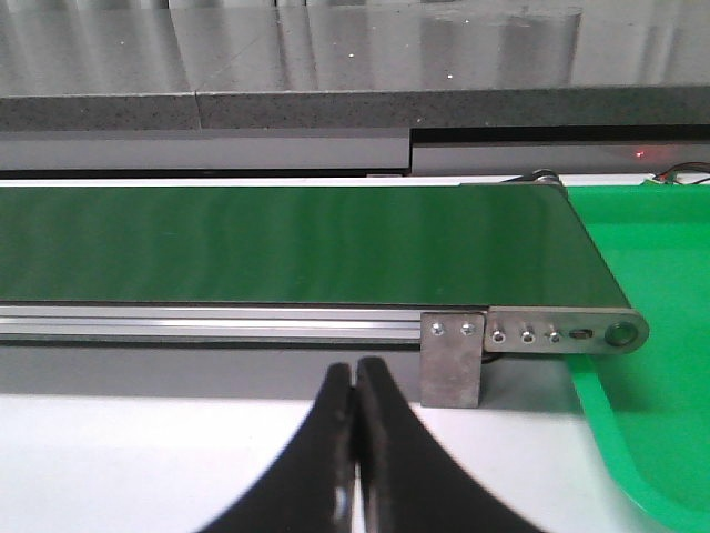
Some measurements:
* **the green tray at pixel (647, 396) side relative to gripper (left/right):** Right
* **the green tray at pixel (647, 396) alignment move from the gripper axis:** Right by 0.167 m; down by 0.119 m
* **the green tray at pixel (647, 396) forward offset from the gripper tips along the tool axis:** 0.173 m
